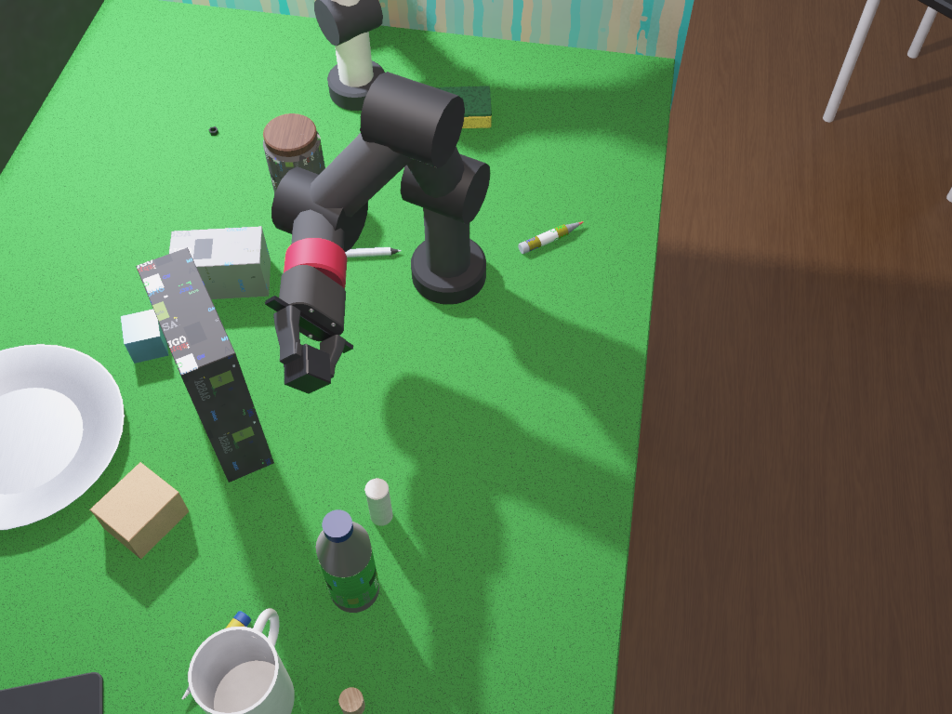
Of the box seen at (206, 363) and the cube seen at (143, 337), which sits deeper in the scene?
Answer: cube
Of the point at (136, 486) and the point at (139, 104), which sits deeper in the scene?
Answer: point at (139, 104)
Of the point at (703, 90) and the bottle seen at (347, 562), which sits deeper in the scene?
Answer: point at (703, 90)
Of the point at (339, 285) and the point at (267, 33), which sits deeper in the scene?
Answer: point at (267, 33)
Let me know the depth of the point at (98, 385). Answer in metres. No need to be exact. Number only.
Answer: 1.3
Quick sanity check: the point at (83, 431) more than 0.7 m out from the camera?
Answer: Yes.
